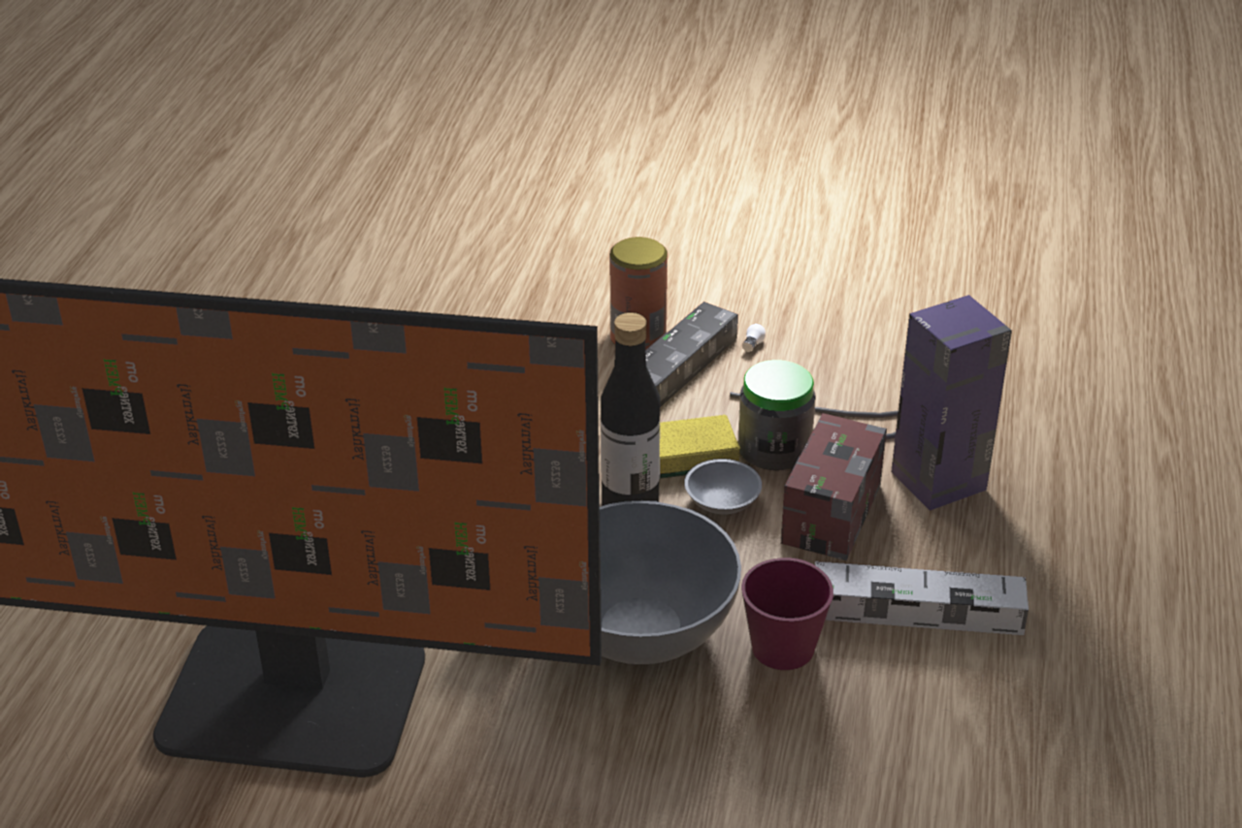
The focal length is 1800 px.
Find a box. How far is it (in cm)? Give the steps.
Pixel: (928, 598)
Endpoints: (833, 592), (1028, 606)
Size in pixels = sqrt((1028 - 833)^2 + (606 - 592)^2) = 196 px
Actual size: about 18.3 cm
Distance = focal length * actual size / size in pixels = 1800 * 18.3 / 196 = 168.1 cm
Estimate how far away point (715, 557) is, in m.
1.723
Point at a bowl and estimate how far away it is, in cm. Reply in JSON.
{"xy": [662, 581], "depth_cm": 175.4}
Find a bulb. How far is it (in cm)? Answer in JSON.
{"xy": [753, 337], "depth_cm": 207.2}
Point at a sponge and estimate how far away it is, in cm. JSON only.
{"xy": [695, 444], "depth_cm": 189.6}
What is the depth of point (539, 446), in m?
1.419
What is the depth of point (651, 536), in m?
1.756
